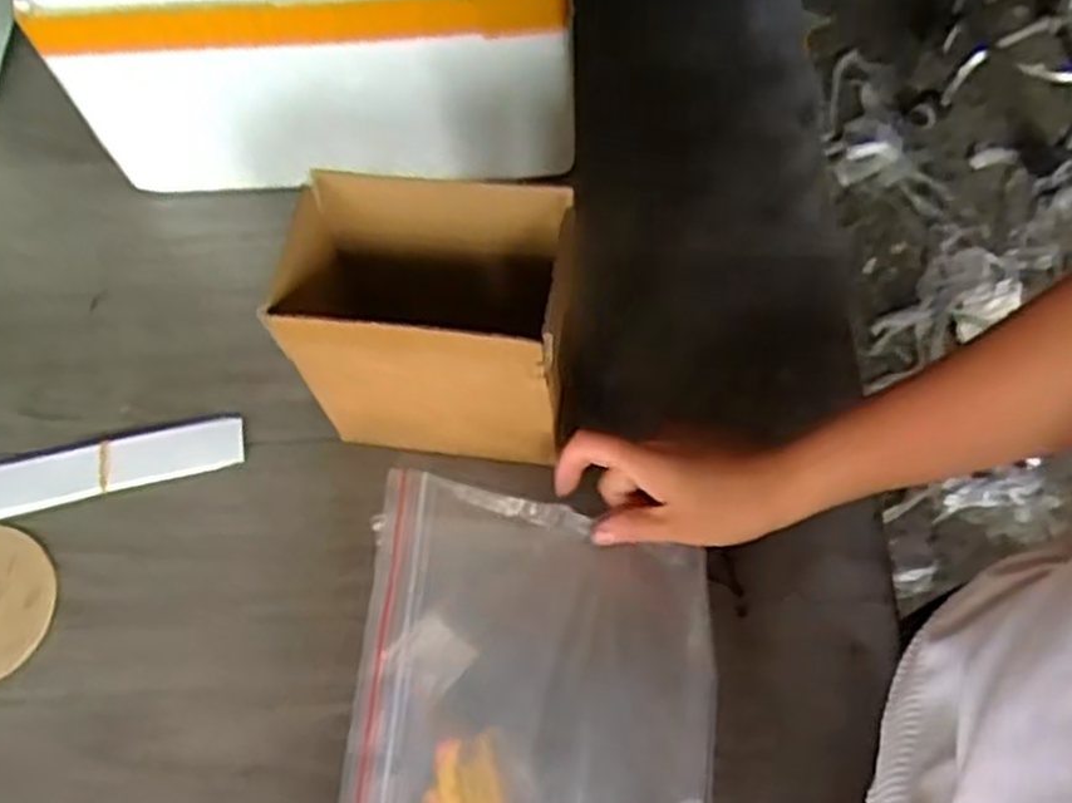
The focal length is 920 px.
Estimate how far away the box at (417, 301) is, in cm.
55.1
